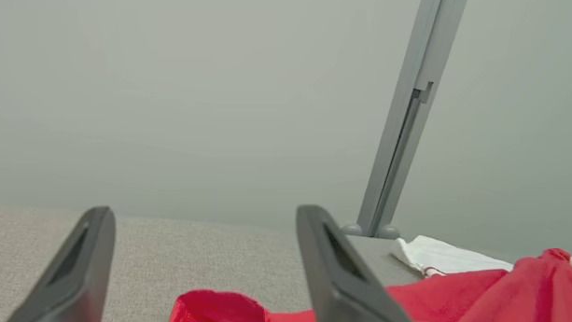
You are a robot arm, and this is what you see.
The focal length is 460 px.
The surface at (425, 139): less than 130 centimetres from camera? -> yes
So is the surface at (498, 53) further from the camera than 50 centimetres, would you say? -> yes
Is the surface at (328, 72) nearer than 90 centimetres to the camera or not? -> yes
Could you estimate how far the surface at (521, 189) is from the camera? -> 87.7 centimetres.
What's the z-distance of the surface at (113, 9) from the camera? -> It's about 62.8 centimetres away.
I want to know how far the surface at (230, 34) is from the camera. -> 67.5 centimetres or so.
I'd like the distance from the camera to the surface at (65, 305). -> Depth: 7.3 centimetres.
